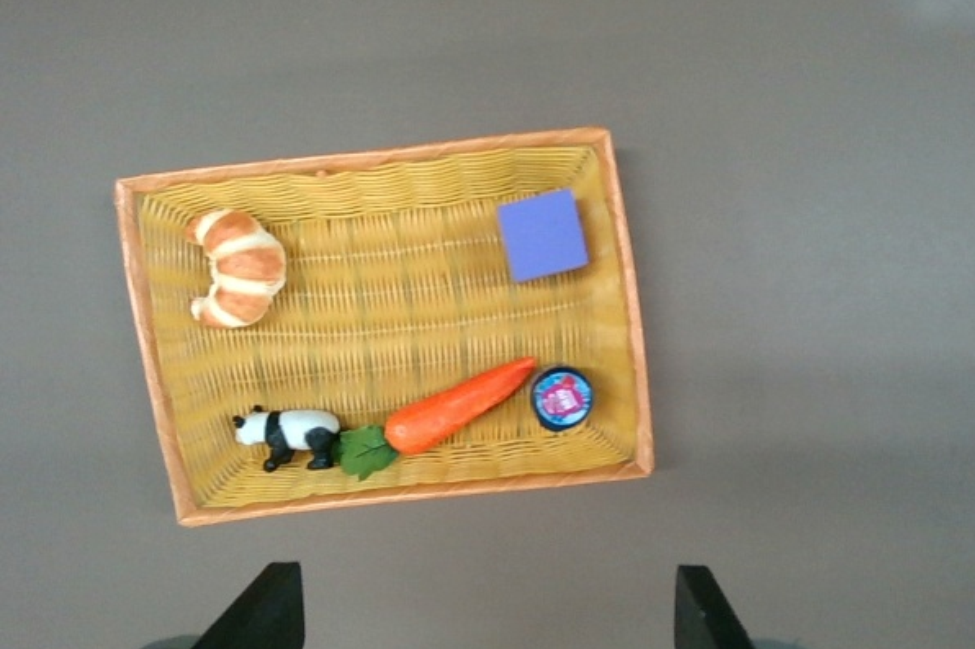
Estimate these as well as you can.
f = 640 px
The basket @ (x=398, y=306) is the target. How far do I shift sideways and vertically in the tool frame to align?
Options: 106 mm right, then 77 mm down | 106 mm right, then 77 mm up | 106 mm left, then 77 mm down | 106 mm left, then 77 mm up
106 mm left, then 77 mm up

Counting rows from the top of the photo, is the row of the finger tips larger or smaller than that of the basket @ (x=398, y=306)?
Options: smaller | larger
larger

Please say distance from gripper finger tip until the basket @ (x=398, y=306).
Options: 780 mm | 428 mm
428 mm

